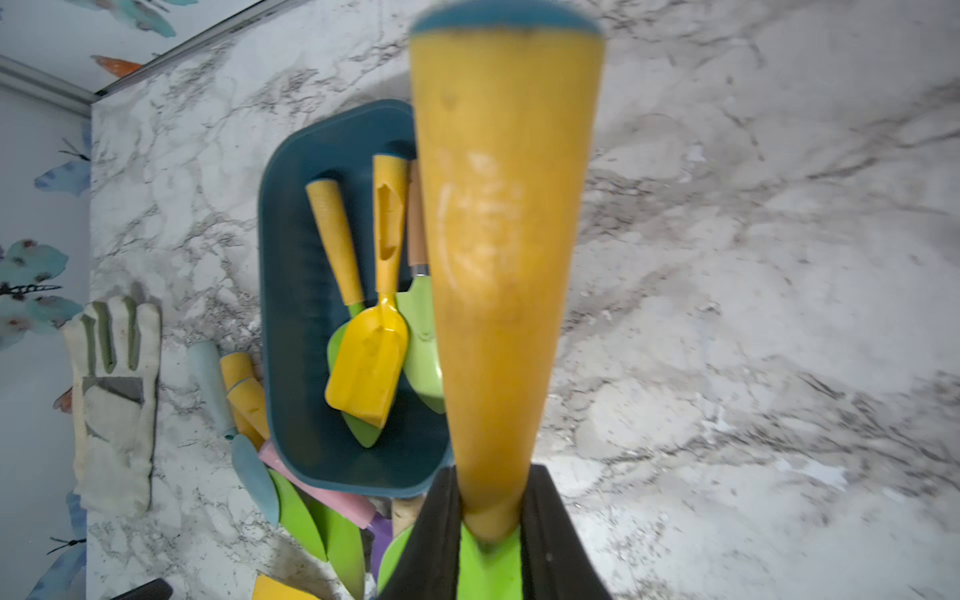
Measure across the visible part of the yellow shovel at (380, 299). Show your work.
Real size ≈ 18.9 cm
Opposite edges: (356, 417), (407, 167)
Size in the image = √((407 − 356)² + (417 − 167)²) = 255 px
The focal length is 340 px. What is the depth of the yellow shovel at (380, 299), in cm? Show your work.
Distance = focal length × real size ÷ size in the image = 340 × 18.9 ÷ 255 = 25.2 cm
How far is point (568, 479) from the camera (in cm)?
24.1
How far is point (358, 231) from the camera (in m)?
0.306
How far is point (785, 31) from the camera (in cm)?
20.3
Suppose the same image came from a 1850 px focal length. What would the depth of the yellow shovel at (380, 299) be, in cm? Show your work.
Distance = focal length × real size ÷ size in the image = 1850 × 18.9 ÷ 255 = 137.1 cm
